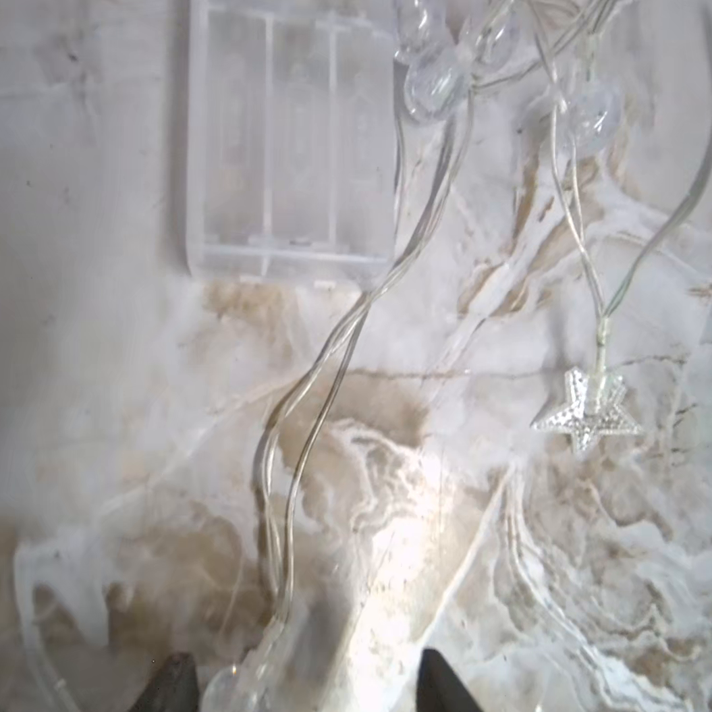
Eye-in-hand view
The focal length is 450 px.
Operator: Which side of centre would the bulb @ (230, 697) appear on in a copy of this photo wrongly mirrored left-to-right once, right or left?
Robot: right
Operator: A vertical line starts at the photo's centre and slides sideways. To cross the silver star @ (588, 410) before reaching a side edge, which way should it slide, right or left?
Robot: right
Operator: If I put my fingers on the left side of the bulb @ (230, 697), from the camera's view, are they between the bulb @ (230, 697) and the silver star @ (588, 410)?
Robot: no
